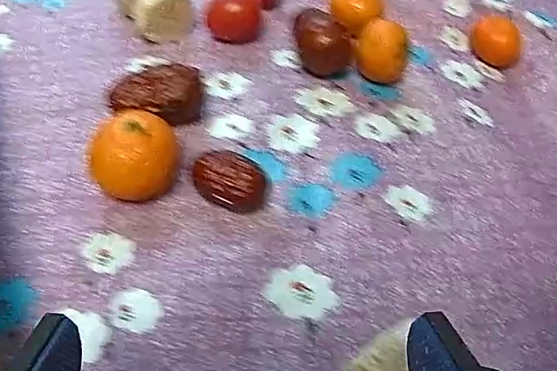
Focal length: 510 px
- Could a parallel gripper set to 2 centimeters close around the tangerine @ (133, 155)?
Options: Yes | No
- No
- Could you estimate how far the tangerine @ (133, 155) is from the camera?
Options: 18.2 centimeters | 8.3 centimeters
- 18.2 centimeters
